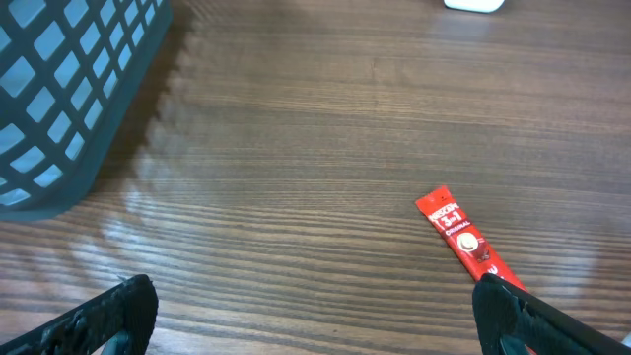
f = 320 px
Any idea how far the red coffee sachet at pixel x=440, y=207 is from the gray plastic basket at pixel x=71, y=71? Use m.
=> 0.309 m.
